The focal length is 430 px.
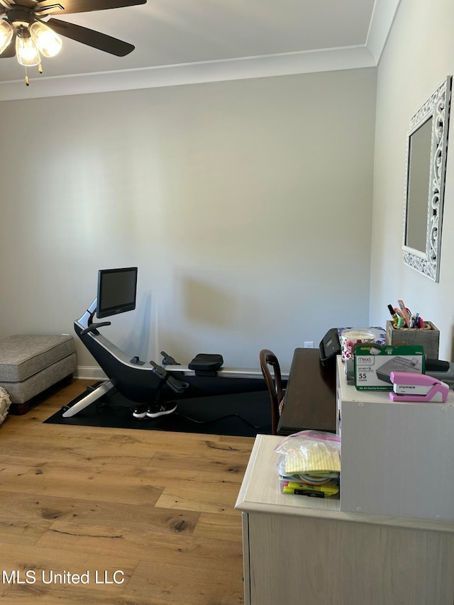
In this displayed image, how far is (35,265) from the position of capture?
3998mm

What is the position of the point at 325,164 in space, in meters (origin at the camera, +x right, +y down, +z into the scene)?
(0.78, -1.09, 3.39)

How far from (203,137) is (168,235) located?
869 millimetres

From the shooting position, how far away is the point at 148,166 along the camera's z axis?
3658 millimetres

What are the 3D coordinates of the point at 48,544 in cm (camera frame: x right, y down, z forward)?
(-80, 108, 192)

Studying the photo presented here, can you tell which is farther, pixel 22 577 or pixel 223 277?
pixel 223 277

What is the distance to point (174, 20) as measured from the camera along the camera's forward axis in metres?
2.67

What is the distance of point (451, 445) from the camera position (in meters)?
0.96

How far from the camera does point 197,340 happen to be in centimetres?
384

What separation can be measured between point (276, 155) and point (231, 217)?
1.99 feet

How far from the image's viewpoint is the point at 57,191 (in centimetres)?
384

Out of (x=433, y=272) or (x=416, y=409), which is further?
(x=433, y=272)

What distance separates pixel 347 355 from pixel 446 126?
2.76ft

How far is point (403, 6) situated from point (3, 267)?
3.74 m

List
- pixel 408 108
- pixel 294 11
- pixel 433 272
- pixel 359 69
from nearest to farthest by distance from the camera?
1. pixel 433 272
2. pixel 408 108
3. pixel 294 11
4. pixel 359 69

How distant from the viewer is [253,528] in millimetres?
1099

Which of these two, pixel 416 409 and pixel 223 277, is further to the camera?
pixel 223 277

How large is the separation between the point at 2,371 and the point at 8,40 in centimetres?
228

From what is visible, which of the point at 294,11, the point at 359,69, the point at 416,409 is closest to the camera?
the point at 416,409

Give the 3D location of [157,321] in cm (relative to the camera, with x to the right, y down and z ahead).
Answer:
(-62, 17, 387)

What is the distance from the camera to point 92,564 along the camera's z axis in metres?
1.80

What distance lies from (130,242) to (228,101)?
4.70 ft

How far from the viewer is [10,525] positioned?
2.04 m
